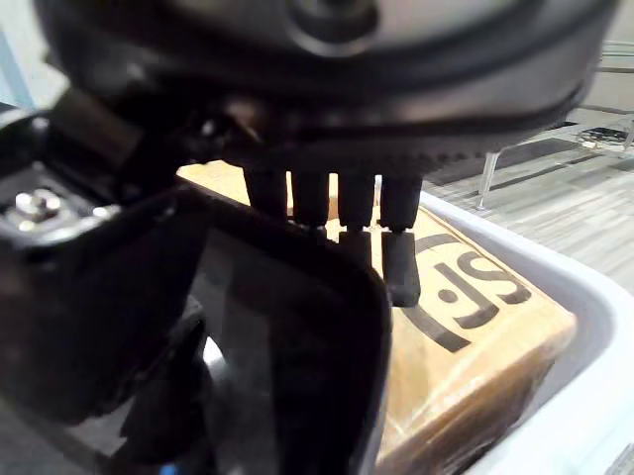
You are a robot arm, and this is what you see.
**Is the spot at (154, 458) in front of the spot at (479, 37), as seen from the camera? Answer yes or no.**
No

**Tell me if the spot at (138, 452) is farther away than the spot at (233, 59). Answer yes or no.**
Yes

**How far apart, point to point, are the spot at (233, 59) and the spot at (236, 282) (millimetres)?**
Roughly 85 mm

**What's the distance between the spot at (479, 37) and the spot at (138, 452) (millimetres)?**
Roughly 101 mm

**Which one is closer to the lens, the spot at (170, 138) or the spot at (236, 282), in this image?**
The spot at (170, 138)

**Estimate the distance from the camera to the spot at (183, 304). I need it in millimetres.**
Roughly 54 mm

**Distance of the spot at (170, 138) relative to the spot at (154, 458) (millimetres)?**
Roughly 70 mm

